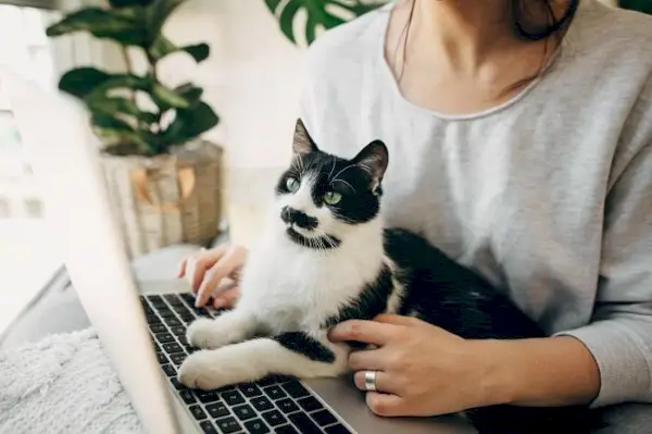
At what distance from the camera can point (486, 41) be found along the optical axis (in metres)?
0.70

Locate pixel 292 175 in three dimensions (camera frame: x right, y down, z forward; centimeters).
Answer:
(-4, -4, 61)

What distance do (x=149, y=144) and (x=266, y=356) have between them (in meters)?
0.46

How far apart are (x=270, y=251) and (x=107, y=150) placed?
0.88 feet

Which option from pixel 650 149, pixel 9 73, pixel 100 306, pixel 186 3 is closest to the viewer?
pixel 100 306

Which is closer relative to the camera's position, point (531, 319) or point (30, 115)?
point (30, 115)

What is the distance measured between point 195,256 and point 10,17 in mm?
349

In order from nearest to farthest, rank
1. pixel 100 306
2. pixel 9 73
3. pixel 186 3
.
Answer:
pixel 100 306 → pixel 9 73 → pixel 186 3

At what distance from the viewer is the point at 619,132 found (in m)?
0.59

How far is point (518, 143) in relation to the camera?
64 cm

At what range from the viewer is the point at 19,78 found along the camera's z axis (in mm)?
394

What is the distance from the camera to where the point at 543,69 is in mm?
647

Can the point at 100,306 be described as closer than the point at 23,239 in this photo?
Yes

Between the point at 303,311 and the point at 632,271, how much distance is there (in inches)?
13.6

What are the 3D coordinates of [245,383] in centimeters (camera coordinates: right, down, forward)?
(-7, 15, 51)

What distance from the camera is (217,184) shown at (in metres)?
0.96

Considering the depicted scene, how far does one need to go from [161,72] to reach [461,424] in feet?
2.30

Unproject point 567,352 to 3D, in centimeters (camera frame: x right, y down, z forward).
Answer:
(24, 13, 56)

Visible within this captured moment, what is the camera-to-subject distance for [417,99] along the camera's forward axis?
0.71 metres

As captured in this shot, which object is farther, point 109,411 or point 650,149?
point 650,149

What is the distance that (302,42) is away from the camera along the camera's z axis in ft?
3.36

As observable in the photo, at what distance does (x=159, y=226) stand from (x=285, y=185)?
12.1 inches

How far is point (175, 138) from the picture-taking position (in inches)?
34.5
